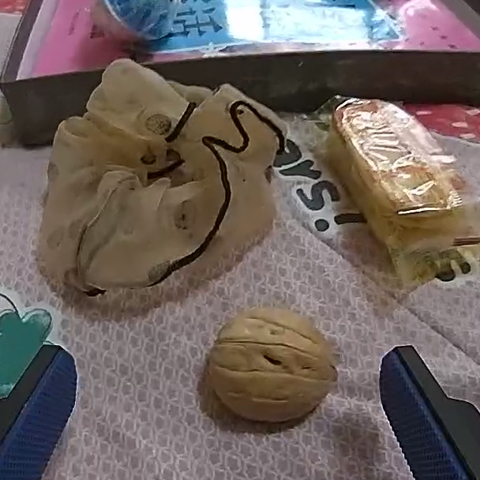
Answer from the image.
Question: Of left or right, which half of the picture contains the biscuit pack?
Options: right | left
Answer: right

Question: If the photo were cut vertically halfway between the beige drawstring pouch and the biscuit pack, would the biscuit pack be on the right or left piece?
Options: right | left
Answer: right

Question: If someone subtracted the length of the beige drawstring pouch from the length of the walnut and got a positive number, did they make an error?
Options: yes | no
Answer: yes

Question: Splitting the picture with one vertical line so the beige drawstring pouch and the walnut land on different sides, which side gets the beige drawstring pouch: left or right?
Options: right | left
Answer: left

